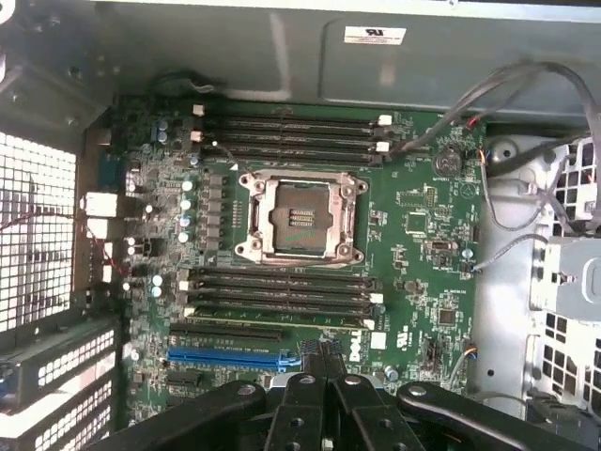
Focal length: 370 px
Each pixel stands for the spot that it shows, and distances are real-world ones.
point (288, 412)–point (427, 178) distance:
9.8 in.
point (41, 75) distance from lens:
7.6 in.
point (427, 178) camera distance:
11.6 in.
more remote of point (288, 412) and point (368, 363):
Point (368, 363).
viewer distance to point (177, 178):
11.8 in.
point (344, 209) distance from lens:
11.5 in.
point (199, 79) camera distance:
10.6 in.
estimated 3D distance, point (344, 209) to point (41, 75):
8.2 in.
